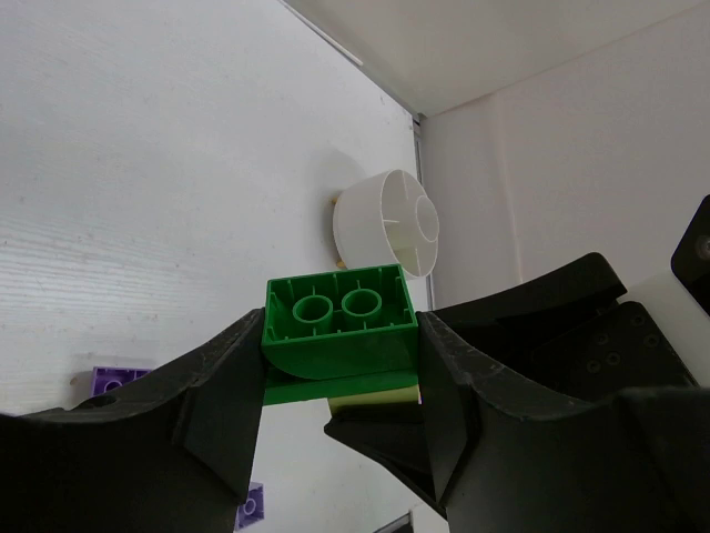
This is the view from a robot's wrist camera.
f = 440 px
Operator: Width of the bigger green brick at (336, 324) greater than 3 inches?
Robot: nope
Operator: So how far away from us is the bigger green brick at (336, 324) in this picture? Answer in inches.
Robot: 5.7
